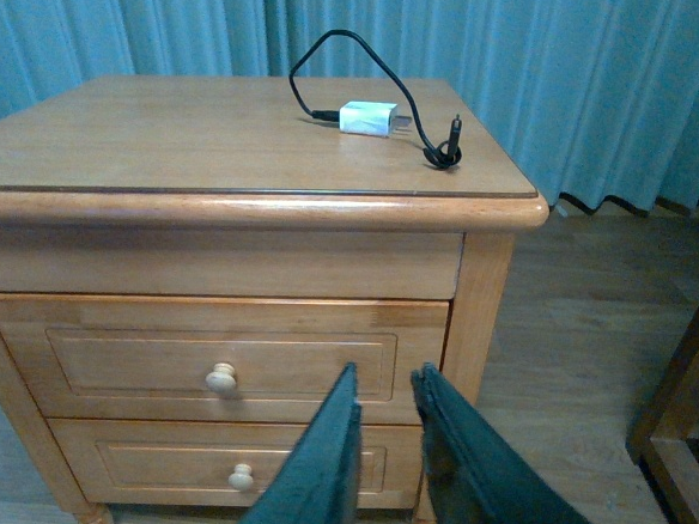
### For this photo, is the surface at 360,4 or the surface at 644,488 closer to the camera? Tell me briefly.
The surface at 644,488 is nearer.

### in the picture how much farther away the surface at 293,46 is than the surface at 155,169
Tell me briefly.
I'd say 866 mm.

### Which is nearer to us in this shot, the surface at 211,182 or the surface at 85,32? Tell me briefly.
Pretty sure it's the surface at 211,182.

### Depth to the surface at 150,195, please. Tell me briefly.
About 328 mm.

### I want to know how far the surface at 644,488 is from the surface at 211,182. Tell me briefly.
Just about 743 mm.

